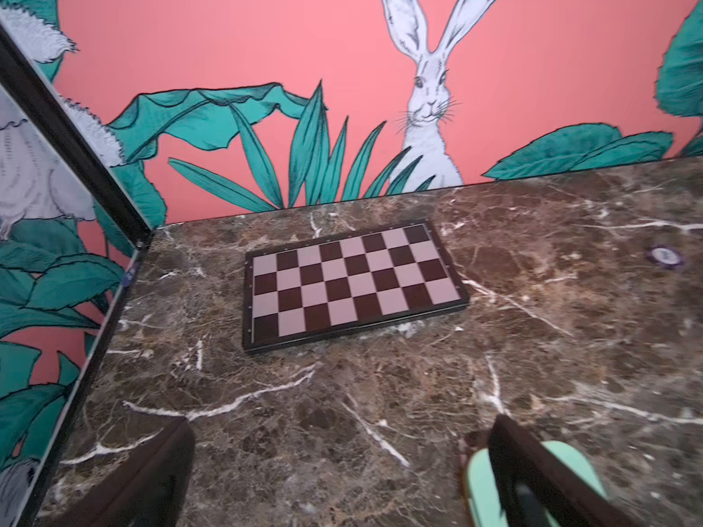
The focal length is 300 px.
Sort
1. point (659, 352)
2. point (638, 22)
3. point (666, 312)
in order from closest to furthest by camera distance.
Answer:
point (659, 352) → point (666, 312) → point (638, 22)

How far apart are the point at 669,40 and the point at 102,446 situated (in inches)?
34.49

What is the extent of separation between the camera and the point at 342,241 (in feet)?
1.470

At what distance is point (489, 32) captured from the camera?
41.1 centimetres

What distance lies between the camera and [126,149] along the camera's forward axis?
46.7cm

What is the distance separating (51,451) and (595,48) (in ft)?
2.881

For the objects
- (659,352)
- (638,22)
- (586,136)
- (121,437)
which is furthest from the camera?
(586,136)

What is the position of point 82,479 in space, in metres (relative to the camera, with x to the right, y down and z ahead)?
(-0.279, 0.210, 0.308)

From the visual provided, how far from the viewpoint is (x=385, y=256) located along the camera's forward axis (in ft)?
1.393

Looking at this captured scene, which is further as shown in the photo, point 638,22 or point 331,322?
point 638,22

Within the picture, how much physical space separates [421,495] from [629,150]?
25.46 inches

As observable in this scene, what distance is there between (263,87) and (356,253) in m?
0.257

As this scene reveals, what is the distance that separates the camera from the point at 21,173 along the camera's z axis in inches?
14.76

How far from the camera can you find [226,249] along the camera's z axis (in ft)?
1.637

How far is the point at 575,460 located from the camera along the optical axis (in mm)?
278

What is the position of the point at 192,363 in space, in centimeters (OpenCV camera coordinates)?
(-20.2, 11.8, 38.0)

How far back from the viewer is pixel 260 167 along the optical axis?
0.513m

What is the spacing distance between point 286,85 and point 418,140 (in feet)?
0.737

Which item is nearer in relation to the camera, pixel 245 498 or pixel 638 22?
pixel 245 498

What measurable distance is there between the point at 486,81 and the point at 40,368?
0.709 meters

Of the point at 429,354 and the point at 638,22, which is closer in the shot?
the point at 429,354

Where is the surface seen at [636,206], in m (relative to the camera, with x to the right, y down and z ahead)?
(0.439, -0.083, 0.490)

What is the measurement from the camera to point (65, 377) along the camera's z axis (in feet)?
1.336
